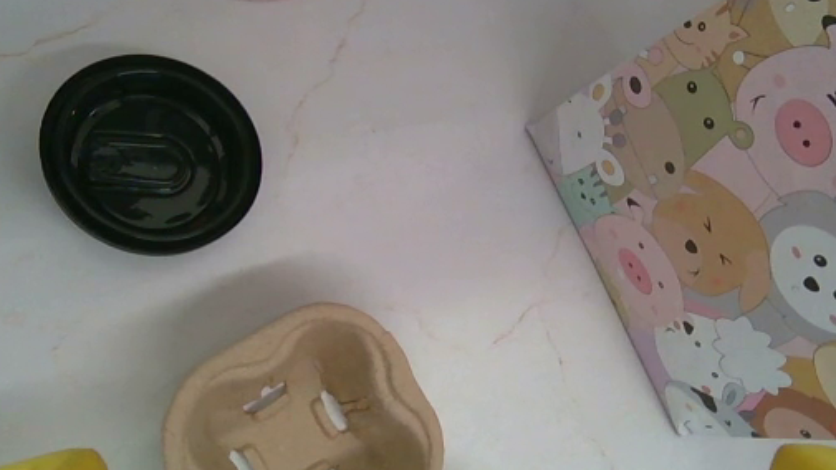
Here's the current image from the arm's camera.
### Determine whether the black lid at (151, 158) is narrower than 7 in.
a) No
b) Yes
b

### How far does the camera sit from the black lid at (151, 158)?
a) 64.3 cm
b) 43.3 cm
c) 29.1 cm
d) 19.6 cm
c

